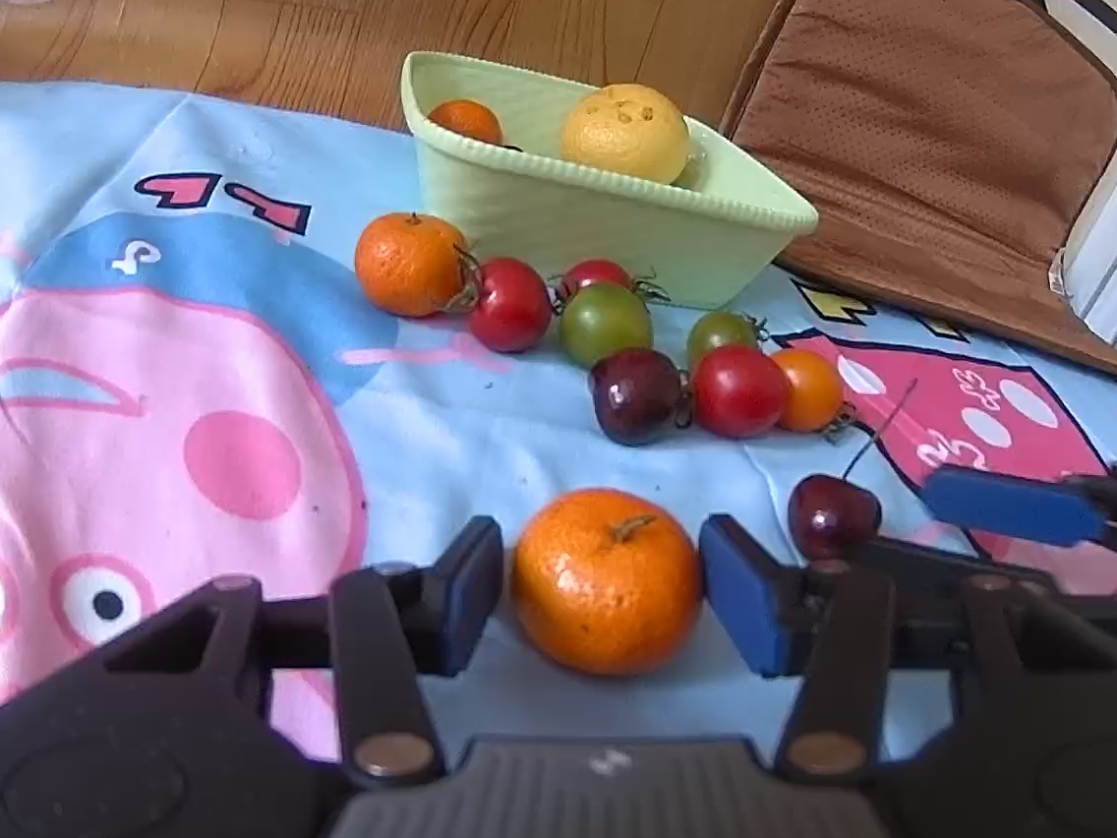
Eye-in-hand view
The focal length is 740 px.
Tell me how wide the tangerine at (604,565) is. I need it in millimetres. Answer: It measures about 38 millimetres.
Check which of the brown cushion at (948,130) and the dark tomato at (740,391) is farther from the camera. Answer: the brown cushion
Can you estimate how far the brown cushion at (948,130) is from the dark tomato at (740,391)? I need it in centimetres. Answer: Around 38.8 centimetres.
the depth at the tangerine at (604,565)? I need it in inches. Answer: It's about 5.4 inches away.
